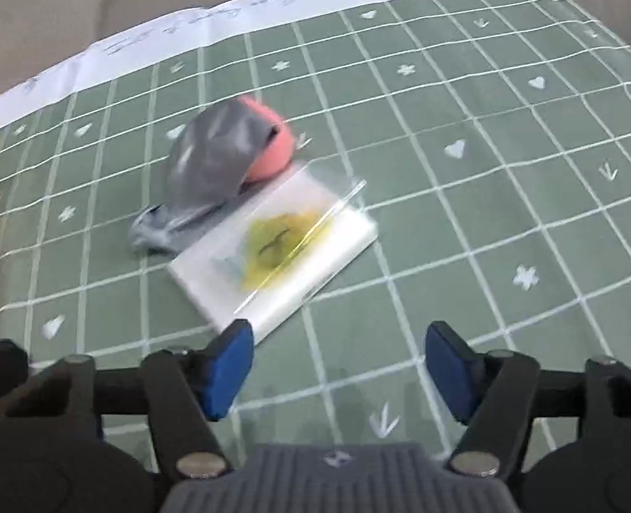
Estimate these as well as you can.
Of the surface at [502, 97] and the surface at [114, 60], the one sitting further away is the surface at [114, 60].
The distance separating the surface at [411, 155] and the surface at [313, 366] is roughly 144 millimetres.
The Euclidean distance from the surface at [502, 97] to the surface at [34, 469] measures 331 millimetres.
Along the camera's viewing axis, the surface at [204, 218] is 263 millimetres out.
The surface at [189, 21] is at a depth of 433 millimetres.
